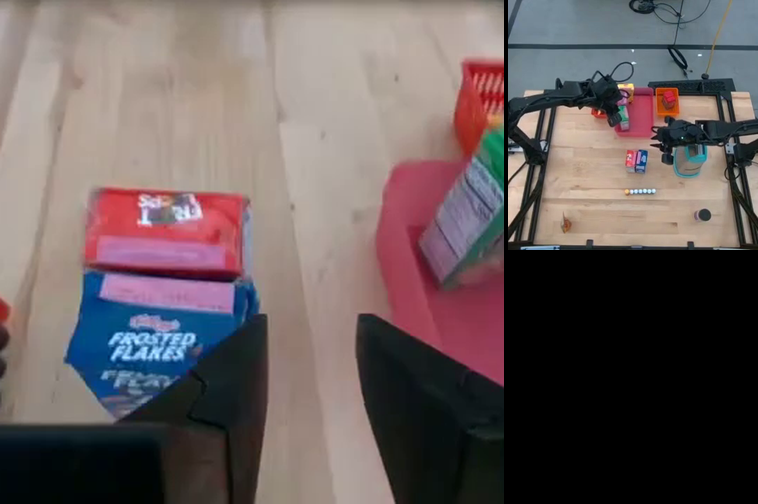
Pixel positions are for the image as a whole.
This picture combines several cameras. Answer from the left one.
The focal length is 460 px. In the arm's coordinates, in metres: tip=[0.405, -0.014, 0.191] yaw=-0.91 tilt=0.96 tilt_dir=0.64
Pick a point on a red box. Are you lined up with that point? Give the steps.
Red box: at (168, 231)
Going straight down, the gripper lands at: (273, 467)
Offset right in the image ~ -0.051 m
Offset up in the image ~ 0.073 m
Image right, in the arm's axes = (cos(yaw), sin(yaw)) = (cos(-0.91), sin(-0.91)) = (0.614, -0.790)
Image up, in the arm's axes = (-sin(yaw), cos(yaw)) = (0.790, 0.614)
Move = offset right * image right + offset up * image up = -0.051 * (0.614, -0.790) + 0.073 * (0.790, 0.614) = (0.026, 0.085) m
Goal = tip + move = (0.405, -0.014) + (0.026, 0.085) = (0.431, 0.071) m
Distance to move = sqrt(0.026**2 + 0.085**2) = 0.089 m
Lined up (within 0.02 m)? 0.089 >= 0.02, so no
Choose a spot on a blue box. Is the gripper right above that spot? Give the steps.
Blue box: at (160, 336)
Going straight down, the gripper lands at: (273, 467)
Offset right in the image ~ -0.050 m
Offset up in the image ~ 0.026 m
Image right, in the arm's axes = (cos(yaw), sin(yaw)) = (cos(-0.91), sin(-0.91)) = (0.614, -0.790)
Image up, in the arm's axes = (-sin(yaw), cos(yaw)) = (0.790, 0.614)
Move = offset right * image right + offset up * image up = -0.050 * (0.614, -0.790) + 0.026 * (0.790, 0.614) = (-0.010, 0.055) m
Goal = tip + move = (0.405, -0.014) + (-0.010, 0.055) = (0.395, 0.041) m
Distance to move = sqrt((-0.010)**2 + 0.055**2) = 0.056 m
Lined up (within 0.02 m)? 0.056 >= 0.02, so no
